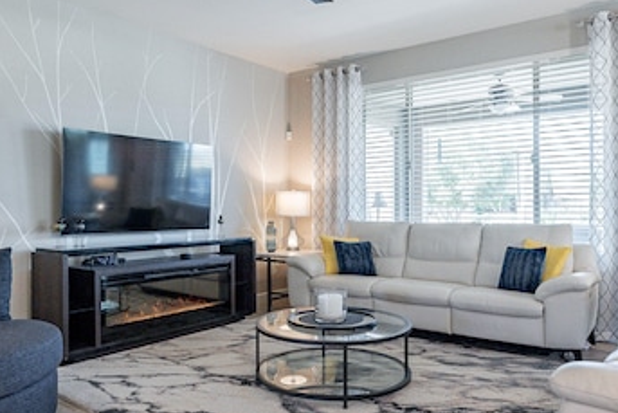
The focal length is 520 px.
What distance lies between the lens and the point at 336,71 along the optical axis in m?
5.51

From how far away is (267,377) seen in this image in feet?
10.0

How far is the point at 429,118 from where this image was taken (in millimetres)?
5071

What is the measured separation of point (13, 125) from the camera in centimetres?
360

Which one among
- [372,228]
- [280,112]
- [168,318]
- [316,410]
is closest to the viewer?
[316,410]

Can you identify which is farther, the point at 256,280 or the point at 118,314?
the point at 256,280

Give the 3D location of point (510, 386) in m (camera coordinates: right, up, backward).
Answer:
(1.17, -1.04, -3.04)

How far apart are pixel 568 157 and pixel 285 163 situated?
287cm

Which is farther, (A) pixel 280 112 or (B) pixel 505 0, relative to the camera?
(A) pixel 280 112

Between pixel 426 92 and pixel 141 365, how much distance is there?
3.53 meters

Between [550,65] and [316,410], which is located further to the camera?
[550,65]

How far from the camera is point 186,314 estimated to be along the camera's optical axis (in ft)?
14.4

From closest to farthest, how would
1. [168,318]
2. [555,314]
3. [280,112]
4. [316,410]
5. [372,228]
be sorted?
1. [316,410]
2. [555,314]
3. [168,318]
4. [372,228]
5. [280,112]

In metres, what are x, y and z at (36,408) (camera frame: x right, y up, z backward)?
(-1.21, -0.90, -2.30)

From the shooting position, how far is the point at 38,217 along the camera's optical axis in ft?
12.2

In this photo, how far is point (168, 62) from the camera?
4636 mm

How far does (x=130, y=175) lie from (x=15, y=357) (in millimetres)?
2197

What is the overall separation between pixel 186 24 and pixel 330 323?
2878mm

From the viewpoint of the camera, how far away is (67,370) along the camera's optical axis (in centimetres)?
330

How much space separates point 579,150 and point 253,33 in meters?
2.92

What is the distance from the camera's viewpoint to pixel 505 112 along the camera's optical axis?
15.2ft

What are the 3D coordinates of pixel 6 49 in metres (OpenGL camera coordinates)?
(-2.09, 1.08, -3.56)

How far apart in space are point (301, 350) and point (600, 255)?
2.44 meters
